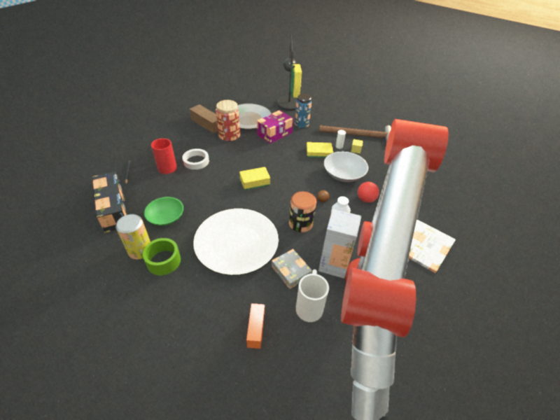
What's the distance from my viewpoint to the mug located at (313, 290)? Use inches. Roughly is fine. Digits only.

35

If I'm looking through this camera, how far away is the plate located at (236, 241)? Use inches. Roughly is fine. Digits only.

40

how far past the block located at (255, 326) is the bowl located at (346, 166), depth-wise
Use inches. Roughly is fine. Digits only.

19

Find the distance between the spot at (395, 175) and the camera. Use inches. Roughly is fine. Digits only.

24

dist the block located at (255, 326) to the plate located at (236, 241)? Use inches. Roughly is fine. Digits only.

11

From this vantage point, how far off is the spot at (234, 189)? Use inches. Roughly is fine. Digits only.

47

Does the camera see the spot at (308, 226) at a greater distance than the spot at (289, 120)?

No.

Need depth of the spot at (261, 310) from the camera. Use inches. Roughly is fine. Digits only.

33

